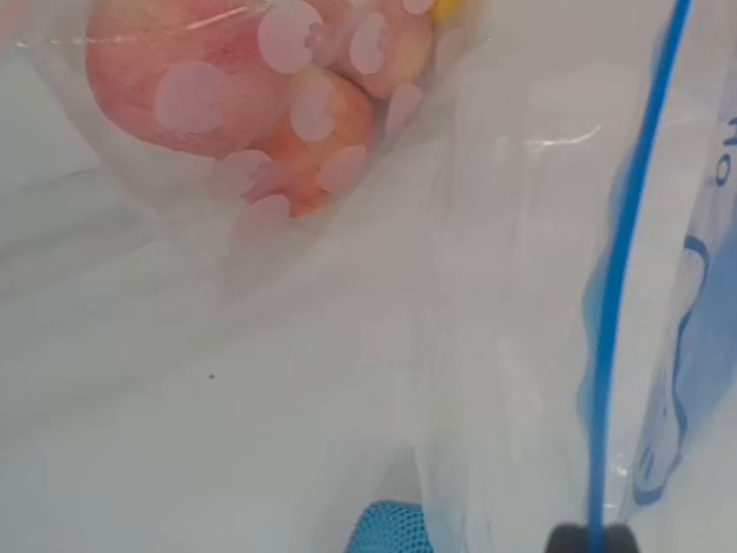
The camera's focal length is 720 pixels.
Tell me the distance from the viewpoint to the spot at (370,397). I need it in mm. 330 mm
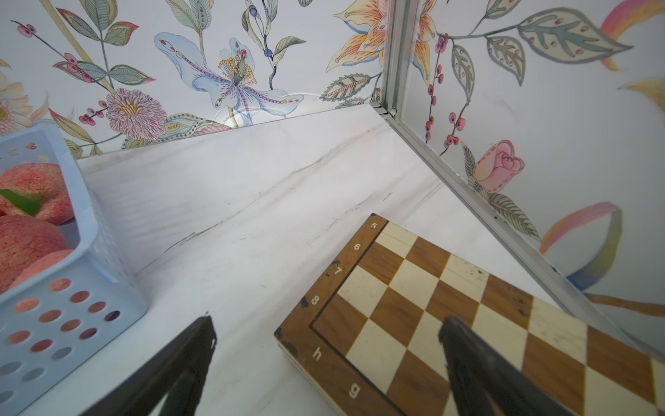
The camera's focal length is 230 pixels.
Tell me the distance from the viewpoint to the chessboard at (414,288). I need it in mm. 159 mm
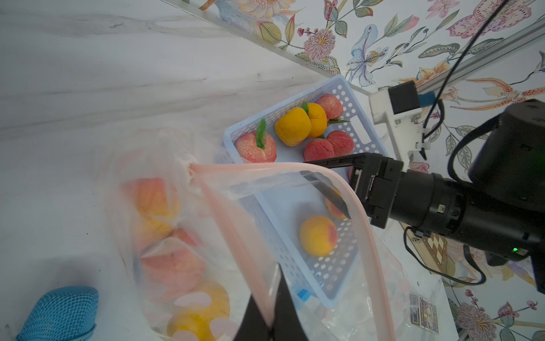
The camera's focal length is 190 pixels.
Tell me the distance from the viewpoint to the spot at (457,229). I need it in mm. 170 mm
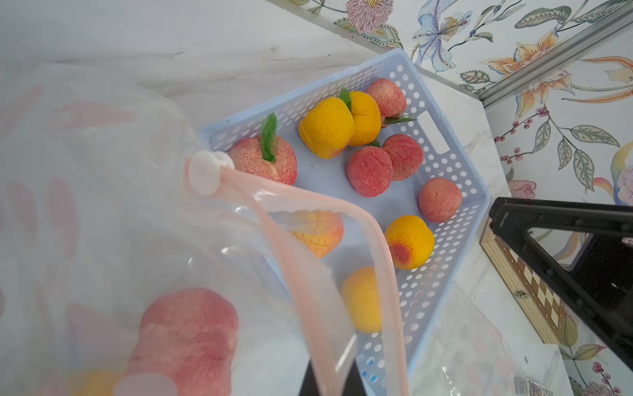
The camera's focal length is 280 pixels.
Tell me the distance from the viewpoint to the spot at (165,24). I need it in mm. 299 mm
